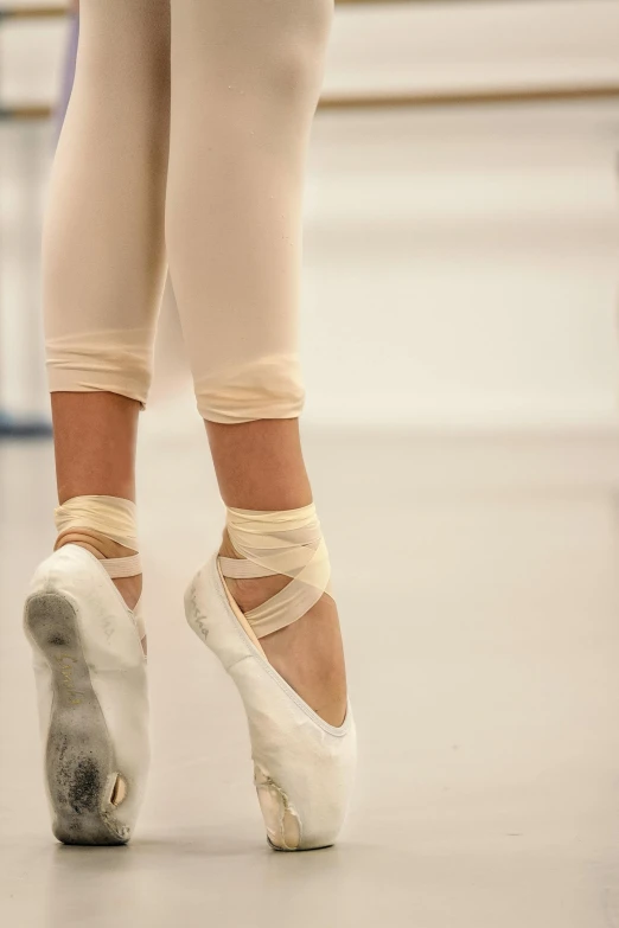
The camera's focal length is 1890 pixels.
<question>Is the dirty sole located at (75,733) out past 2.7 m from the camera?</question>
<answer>no</answer>
